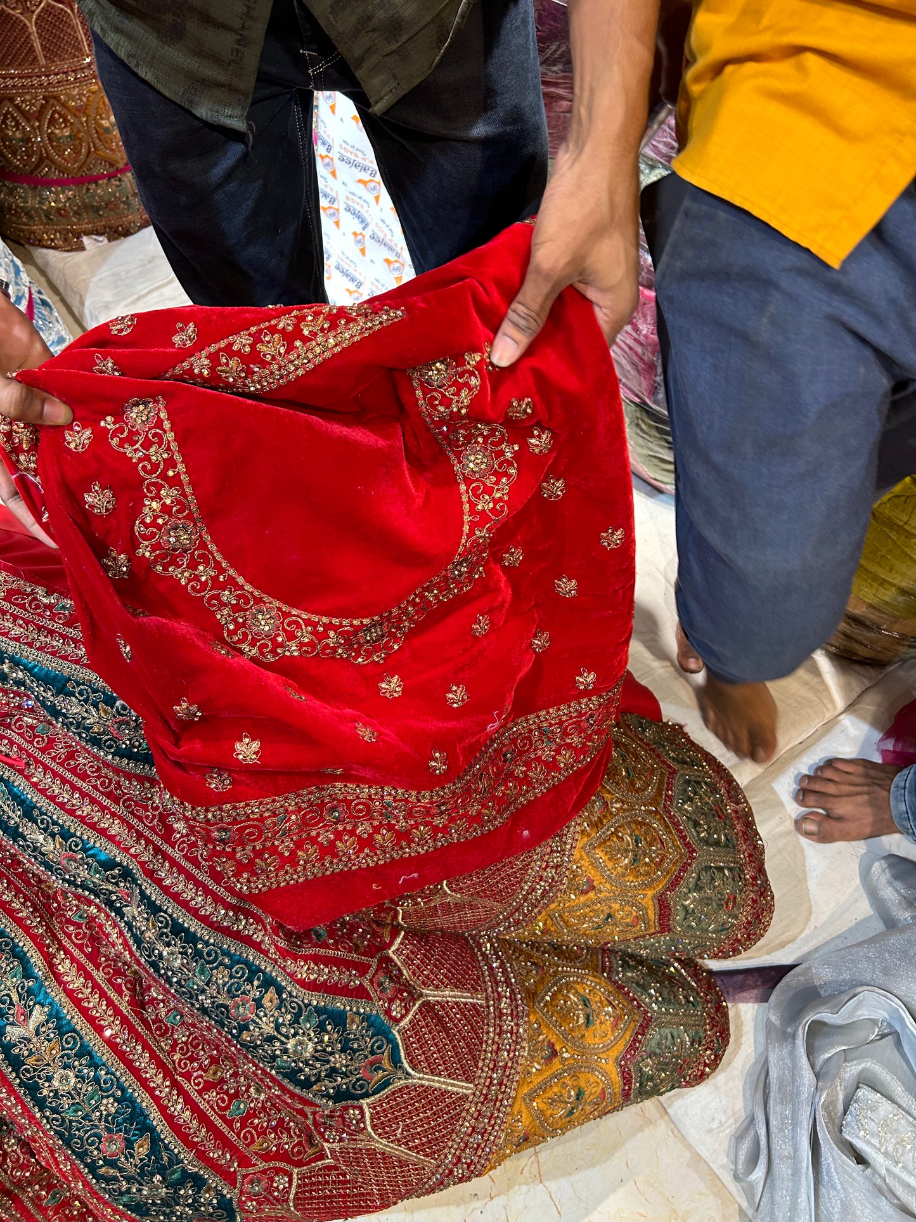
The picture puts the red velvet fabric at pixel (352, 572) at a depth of 863 millimeters.
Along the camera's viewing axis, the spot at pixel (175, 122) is 925 millimeters out.
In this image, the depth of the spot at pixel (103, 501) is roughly 816 millimeters.
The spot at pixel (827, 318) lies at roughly 796 millimeters from the camera.
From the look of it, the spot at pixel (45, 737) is 886 millimeters from the camera.
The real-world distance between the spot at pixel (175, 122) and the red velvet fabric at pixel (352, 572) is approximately 359 millimeters.
